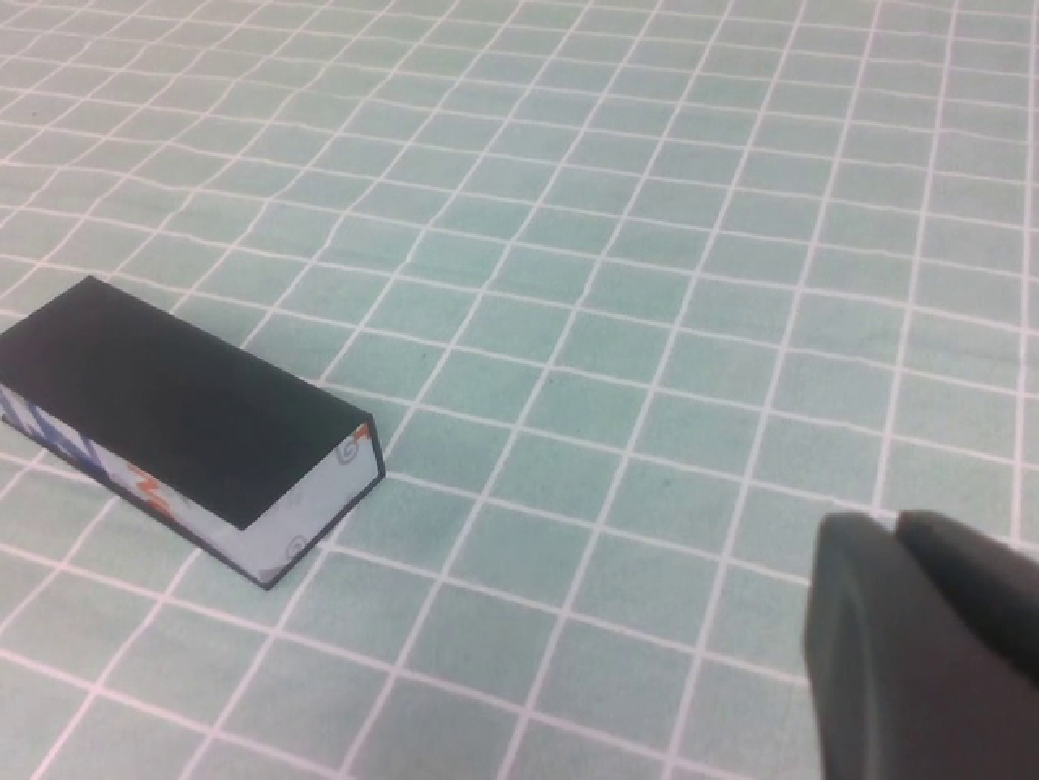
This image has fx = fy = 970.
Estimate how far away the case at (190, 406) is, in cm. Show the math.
Actual size ~ 7.4 cm
Edges: (130, 501), (230, 345)
Size in pixels = sqrt((230 - 130)**2 + (501 - 345)**2) = 185 px
Distance from the camera = focal length * actual size / size in pixels = 970 * 7.4 / 185 = 38.8 cm
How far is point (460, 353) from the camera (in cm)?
45.7
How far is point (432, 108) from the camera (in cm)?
63.7
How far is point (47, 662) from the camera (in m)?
0.352
